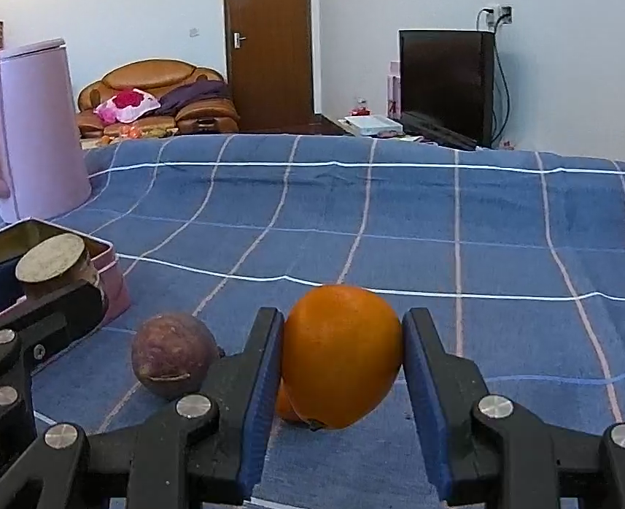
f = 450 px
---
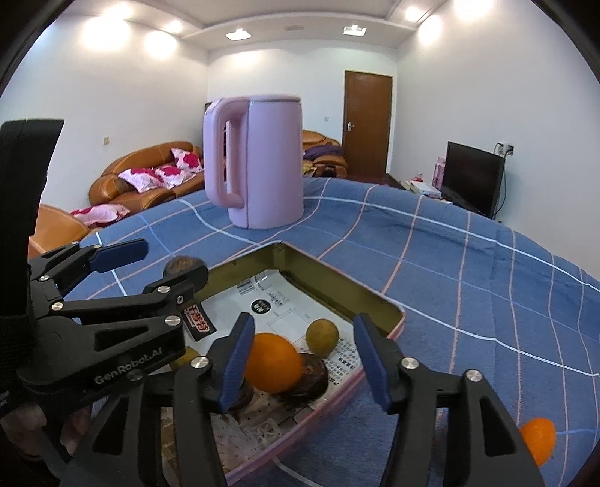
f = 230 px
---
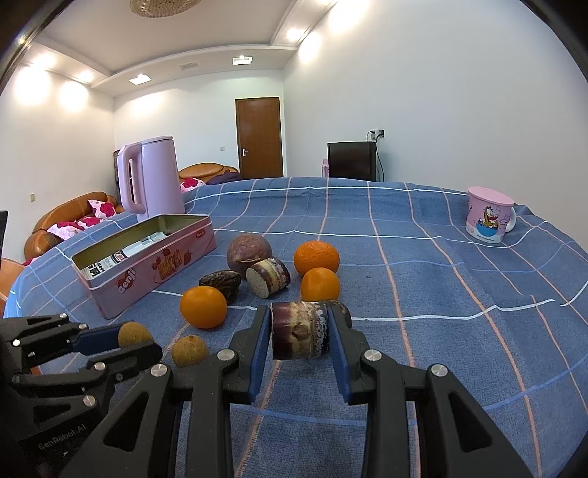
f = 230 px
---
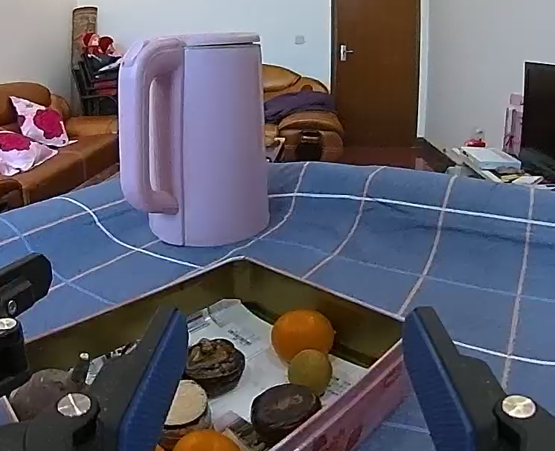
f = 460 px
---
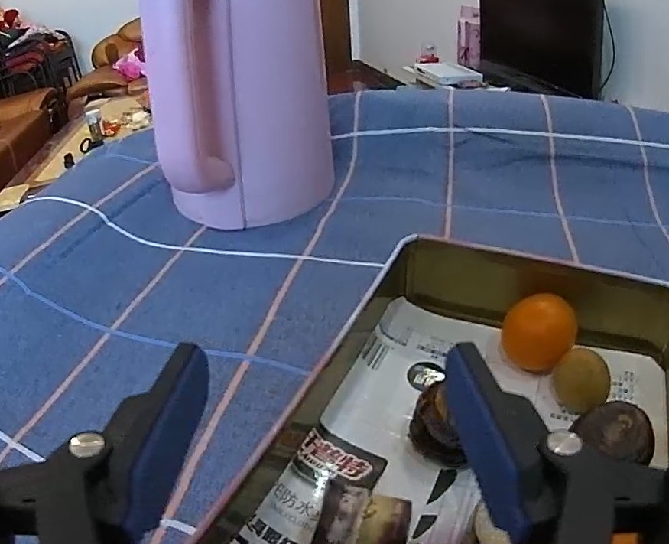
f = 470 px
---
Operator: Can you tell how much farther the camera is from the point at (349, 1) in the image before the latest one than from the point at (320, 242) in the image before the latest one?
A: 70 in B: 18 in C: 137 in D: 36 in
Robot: C
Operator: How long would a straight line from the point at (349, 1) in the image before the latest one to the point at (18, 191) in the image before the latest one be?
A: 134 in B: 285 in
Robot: A
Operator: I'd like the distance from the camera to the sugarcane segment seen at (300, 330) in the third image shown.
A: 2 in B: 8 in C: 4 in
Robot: C
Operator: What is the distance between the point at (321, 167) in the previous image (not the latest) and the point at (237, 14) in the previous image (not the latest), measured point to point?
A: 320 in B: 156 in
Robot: B
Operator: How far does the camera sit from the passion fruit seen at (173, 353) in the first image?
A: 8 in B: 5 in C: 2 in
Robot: A
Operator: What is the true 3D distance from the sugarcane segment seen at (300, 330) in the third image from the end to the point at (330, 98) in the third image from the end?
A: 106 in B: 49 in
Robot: A
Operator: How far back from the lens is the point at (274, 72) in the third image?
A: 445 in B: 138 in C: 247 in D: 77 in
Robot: B
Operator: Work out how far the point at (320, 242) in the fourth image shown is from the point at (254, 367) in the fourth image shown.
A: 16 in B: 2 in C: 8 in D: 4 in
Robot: C
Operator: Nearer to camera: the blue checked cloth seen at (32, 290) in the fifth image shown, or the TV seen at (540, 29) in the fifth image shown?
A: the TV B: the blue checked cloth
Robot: B
